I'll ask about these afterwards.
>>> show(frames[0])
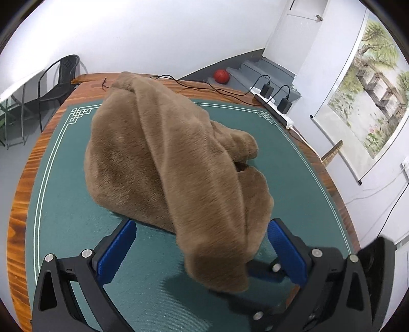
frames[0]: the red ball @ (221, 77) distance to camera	167 centimetres
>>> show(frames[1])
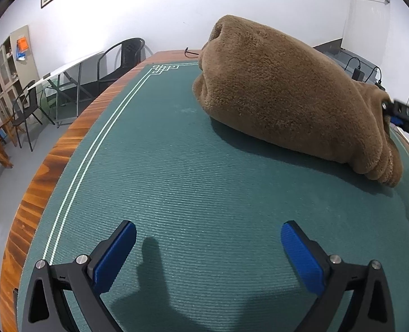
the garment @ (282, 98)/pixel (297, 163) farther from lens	pixel (297, 163)
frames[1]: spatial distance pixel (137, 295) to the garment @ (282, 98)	19 centimetres
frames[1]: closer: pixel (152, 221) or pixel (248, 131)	pixel (152, 221)
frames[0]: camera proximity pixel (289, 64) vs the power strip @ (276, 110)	the power strip @ (276, 110)
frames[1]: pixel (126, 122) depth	22 centimetres
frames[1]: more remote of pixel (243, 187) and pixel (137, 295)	pixel (243, 187)
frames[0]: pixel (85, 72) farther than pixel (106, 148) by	101 centimetres
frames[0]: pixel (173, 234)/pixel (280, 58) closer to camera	pixel (173, 234)
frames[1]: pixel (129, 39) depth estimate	140 centimetres
